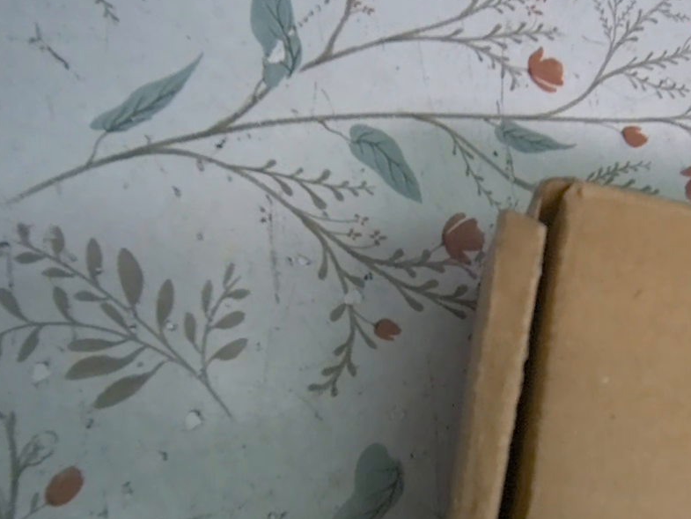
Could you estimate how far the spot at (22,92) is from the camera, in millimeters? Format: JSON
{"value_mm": 150}
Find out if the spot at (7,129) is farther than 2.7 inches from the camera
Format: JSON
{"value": true}
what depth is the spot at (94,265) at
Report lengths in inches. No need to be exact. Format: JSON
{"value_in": 6}
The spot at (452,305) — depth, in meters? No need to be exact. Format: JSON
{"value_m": 0.15}
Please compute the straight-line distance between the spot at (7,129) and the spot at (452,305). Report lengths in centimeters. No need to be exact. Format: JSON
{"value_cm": 10}
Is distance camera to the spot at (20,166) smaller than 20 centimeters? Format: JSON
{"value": true}
